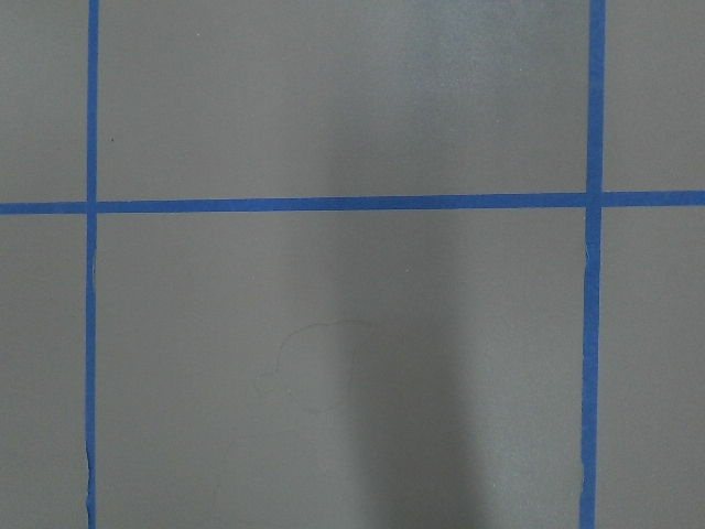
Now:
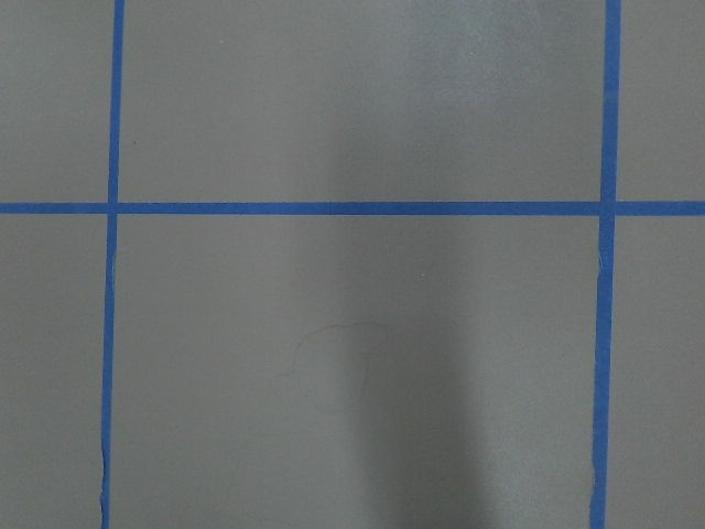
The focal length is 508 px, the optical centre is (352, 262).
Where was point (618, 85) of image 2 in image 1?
[603, 73]
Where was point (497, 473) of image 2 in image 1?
[485, 471]
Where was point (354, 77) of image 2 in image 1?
[334, 69]
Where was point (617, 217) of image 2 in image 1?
[604, 208]
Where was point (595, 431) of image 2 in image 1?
[584, 427]
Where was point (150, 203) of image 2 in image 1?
[129, 201]
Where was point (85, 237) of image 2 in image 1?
[64, 237]
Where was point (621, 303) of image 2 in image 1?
[609, 296]
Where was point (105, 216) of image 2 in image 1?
[83, 216]
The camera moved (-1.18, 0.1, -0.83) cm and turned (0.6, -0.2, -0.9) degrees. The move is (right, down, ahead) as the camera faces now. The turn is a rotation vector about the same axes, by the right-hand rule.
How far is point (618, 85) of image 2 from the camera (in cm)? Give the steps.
Same point in image 1: (603, 73)
Lens distortion: small
Corrected for the turn = (603, 73) rotated by (-0.6, 0.2, 0.9) degrees = (607, 83)
Disparity in x = 607 − 618 = -11 px
Pixels from centre = 607 − 352 = 255 px
Depth = (focal length × move right − pixels from centre × move ahead) / disparity = (508 × (-1.18) − 255 × (-0.83)) / (-11) = (-599.44 − (-211.65)) / (-11) = -387.79 / (-11) = 35.3 cm
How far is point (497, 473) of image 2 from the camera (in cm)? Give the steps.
Same point in image 1: (485, 471)
Lens distortion: small
Corrected for the turn = (485, 471) rotated by (-0.6, 0.2, 0.9) degrees = (484, 480)
Disparity in x = 484 − 497 = -13 px
Pixels from centre = 484 − 352 = 132 px
Depth = (focal length × move right − pixels from centre × move ahead) / disparity = (508 × (-1.18) − 132 × (-0.83)) / (-13) = (-599.44 − (-109.56)) / (-13) = -489.88 / (-13) = 37.7 cm
